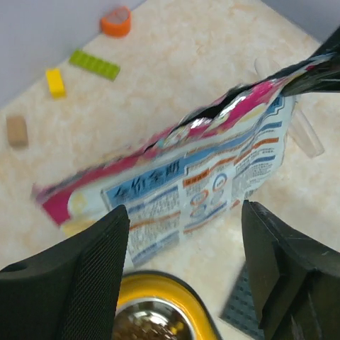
Q: Measure the straight-line distance from the feeder at pixel column 181, row 292 to the bag at pixel column 203, row 170. Give it in millimetres. Leave out the unit.
A: 254
Q: Could you figure out which of the bag at pixel column 203, row 170 and the point at column 320, row 306 is farther away?
A: bag at pixel column 203, row 170
Q: Taking depth into account, what's the distance between the point at column 193, row 78 and the point at column 267, row 122 in millimetres? Leave out the unit.
A: 340
Q: Taking depth into account, what's the distance between the point at column 278, row 209 and the point at column 112, row 189 in millimetres? Leave out the unit.
A: 392
Q: Which is the more faraway one, the point at column 112, row 189 or the point at column 236, row 325?
A: point at column 236, row 325
Q: Tell me: the point at column 267, row 122 or the point at column 193, row 78, which is nearer the camera?
A: point at column 267, row 122
Q: is the point at column 45, row 263 more distant from the lens than the feeder at pixel column 181, row 292
Answer yes or no.
A: no
Q: How far back from the lens is the point at column 278, row 209 in millimetres? Leave out the unit.
A: 556
